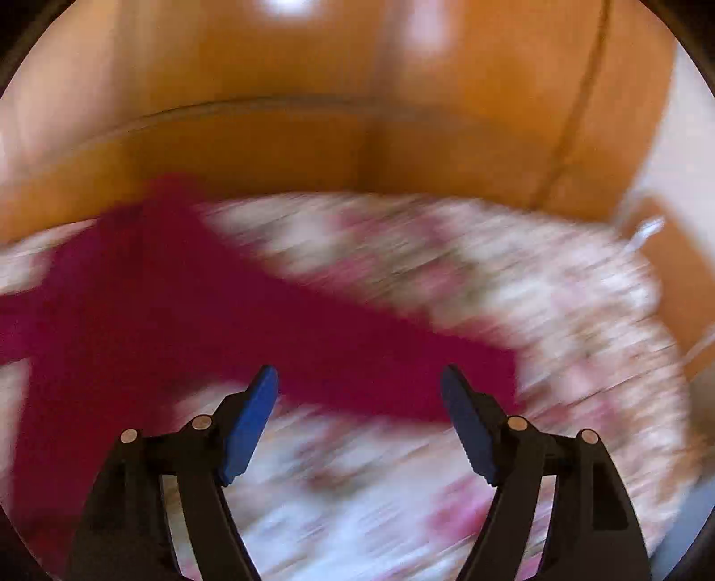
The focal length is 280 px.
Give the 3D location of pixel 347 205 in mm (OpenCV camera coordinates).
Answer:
(-13, -127, 358)

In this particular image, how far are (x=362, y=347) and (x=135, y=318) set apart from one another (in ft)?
0.707

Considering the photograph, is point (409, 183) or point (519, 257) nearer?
point (519, 257)

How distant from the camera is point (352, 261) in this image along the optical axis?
29.8cm

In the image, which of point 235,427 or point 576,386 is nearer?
point 235,427

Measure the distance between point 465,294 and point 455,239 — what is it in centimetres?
9.6

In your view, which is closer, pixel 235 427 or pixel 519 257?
pixel 235 427

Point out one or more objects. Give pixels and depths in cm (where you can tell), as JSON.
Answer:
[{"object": "bedspread", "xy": [536, 291], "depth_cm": 32.1}, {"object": "wooden side panel", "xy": [670, 267]}]

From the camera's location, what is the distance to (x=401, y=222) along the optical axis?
0.356 m

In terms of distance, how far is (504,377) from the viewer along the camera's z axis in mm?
230

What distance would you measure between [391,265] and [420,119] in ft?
0.844

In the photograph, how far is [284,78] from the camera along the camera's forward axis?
0.281 meters

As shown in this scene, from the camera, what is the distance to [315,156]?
1.276 ft

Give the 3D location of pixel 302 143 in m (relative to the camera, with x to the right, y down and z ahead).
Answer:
(-0.084, -0.241, 0.369)

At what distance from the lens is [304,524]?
13.4 cm

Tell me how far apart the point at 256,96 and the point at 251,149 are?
3.46 inches

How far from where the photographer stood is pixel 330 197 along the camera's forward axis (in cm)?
36.3

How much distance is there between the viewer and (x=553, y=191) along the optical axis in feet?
1.550
